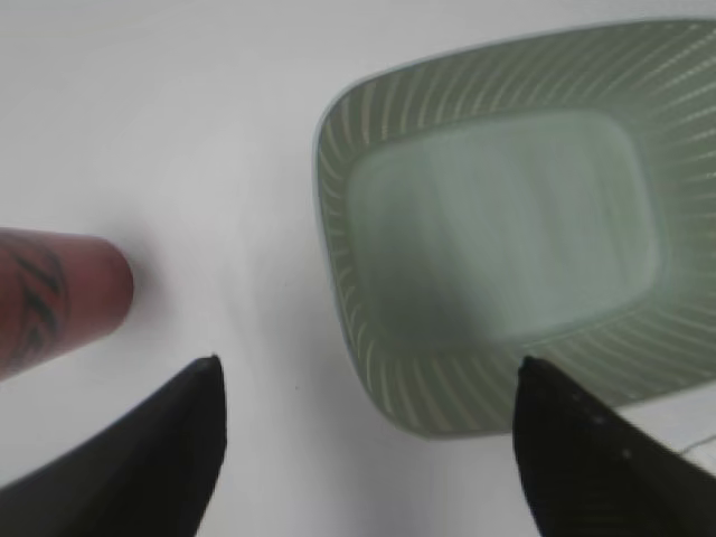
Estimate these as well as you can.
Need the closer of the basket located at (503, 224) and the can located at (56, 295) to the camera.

The closer one is the can.

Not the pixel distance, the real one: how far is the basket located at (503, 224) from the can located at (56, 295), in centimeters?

Best guess: 22.3 centimeters.

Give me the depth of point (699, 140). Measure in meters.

About 0.278 meters from the camera.

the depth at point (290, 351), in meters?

0.303 meters from the camera.

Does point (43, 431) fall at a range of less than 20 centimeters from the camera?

No

